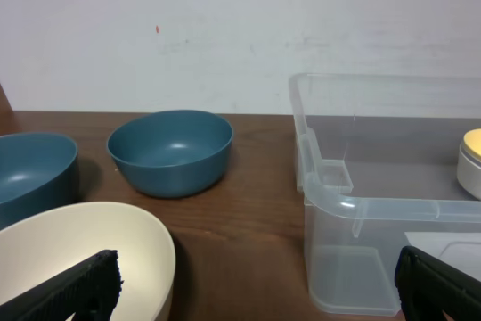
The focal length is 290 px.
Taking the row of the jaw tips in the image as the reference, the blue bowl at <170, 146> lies above it.
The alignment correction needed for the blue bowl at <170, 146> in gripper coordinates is 133 millimetres to the left and 113 millimetres down.
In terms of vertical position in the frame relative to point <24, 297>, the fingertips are further up.
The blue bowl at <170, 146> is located 400 millimetres from the end effector's fingertips.
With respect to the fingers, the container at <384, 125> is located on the right.
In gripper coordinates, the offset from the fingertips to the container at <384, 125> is 187 millimetres to the right, 62 millimetres down and 318 millimetres forward.
